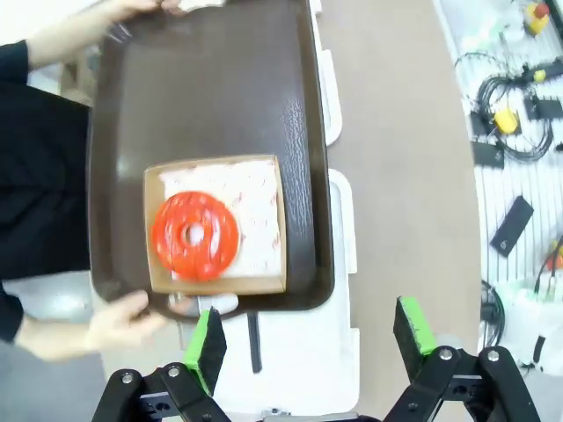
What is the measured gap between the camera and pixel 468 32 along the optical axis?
0.633 meters

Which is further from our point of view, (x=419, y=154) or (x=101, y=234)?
(x=419, y=154)

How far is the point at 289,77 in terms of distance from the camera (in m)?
0.319

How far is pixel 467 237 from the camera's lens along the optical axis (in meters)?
0.512

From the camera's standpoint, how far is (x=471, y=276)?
1.667 feet

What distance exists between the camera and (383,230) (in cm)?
53.5

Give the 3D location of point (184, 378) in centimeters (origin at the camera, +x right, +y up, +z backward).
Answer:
(-3.0, -5.1, -8.9)

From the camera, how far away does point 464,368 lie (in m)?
0.087

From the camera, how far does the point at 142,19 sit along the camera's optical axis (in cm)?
35.4

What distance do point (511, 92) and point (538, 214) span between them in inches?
12.52

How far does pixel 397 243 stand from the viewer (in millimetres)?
531

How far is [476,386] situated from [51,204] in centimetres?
66.9

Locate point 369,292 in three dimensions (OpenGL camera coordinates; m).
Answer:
(0.156, -0.135, -0.535)

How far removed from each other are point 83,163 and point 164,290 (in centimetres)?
45.9

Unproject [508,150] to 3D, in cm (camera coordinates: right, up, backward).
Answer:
(53.6, 15.2, -60.6)

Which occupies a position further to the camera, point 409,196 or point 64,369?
point 64,369

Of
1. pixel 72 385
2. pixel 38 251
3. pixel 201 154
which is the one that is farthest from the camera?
pixel 72 385

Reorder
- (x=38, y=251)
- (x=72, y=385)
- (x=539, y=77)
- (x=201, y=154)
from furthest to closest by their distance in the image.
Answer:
(x=72, y=385) → (x=539, y=77) → (x=38, y=251) → (x=201, y=154)

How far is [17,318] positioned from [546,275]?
43.54 inches

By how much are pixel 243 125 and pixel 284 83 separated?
0.063m

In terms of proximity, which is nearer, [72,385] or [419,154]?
[419,154]

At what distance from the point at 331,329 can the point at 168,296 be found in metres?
0.312

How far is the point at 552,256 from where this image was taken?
0.575 meters
